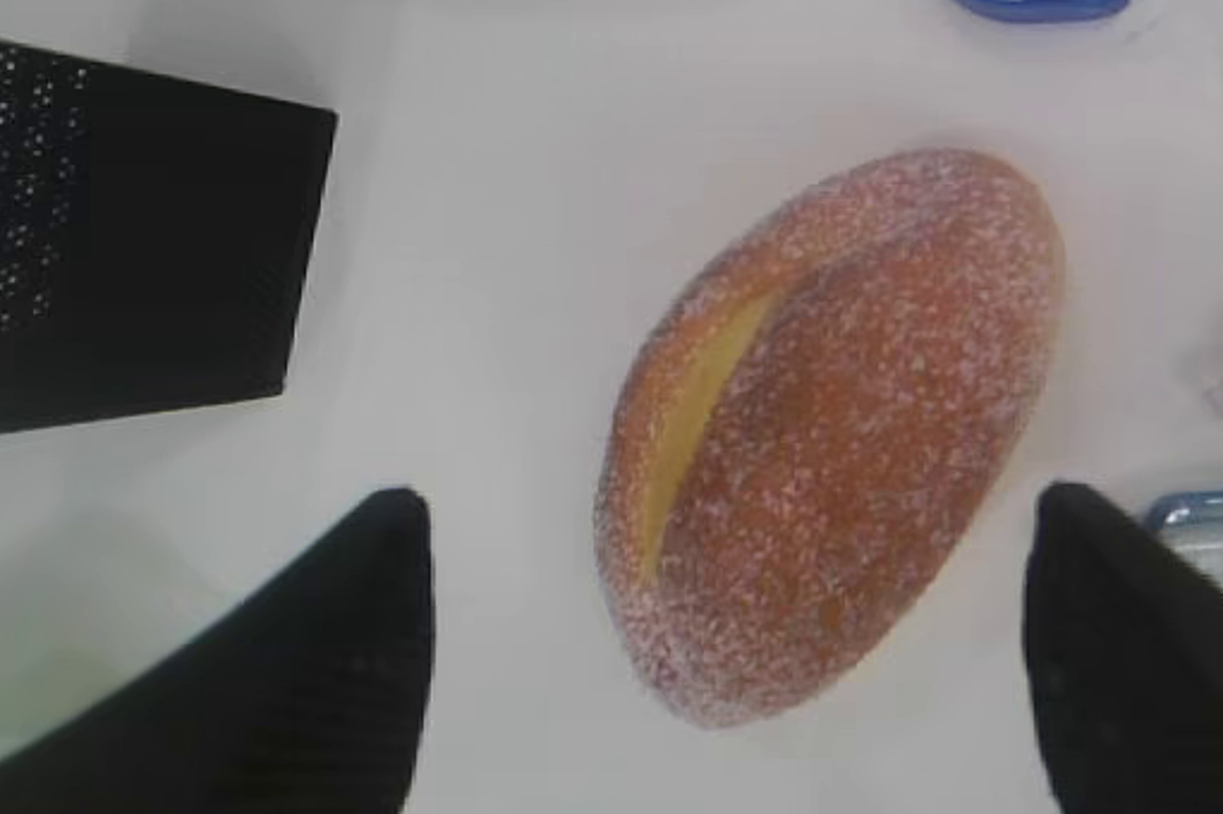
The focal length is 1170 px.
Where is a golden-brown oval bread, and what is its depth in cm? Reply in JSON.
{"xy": [829, 401], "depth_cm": 18.0}
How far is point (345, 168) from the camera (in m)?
0.28
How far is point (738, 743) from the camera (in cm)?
24.8
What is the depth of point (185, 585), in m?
0.30
